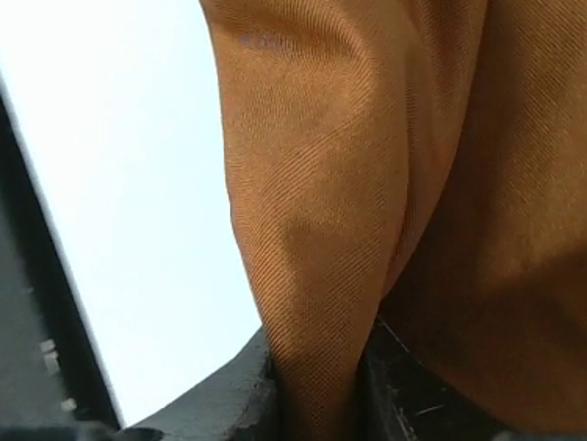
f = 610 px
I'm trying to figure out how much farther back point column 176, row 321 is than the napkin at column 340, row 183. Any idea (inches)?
4.7
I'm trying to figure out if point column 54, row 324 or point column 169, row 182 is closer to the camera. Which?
point column 169, row 182
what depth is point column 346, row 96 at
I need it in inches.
4.5
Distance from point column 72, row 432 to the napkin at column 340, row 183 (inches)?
3.2
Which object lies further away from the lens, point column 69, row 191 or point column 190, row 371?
point column 69, row 191
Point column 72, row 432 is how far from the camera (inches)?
1.4
